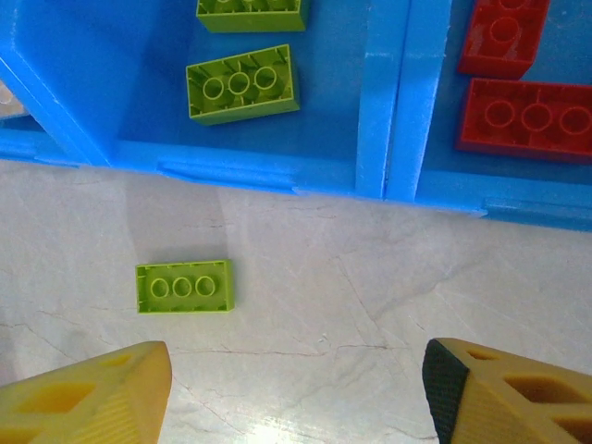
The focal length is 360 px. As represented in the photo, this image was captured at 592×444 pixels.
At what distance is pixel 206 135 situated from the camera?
0.769 ft

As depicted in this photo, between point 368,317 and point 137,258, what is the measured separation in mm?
159

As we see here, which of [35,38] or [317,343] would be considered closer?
[35,38]

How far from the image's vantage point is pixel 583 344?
18.4cm

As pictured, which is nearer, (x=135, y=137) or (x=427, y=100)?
(x=427, y=100)

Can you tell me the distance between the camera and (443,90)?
7.92 inches

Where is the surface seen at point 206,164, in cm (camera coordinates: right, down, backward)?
(-4.2, -2.9, -18.0)

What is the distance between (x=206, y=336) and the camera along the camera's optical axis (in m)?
0.235

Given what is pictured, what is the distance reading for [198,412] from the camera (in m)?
0.235

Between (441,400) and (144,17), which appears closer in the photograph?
(441,400)

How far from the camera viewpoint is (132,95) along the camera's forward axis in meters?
0.200

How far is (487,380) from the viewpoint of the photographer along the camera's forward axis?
68 mm

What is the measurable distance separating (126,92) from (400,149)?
15.0cm

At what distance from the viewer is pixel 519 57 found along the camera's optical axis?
17.7 centimetres

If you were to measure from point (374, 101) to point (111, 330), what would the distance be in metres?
0.234

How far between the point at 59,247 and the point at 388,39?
267 millimetres

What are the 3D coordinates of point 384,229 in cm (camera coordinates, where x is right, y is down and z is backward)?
(5.4, 0.4, -21.0)

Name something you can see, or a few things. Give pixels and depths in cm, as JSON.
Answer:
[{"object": "green brick", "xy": [183, 286], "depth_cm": 23.1}]
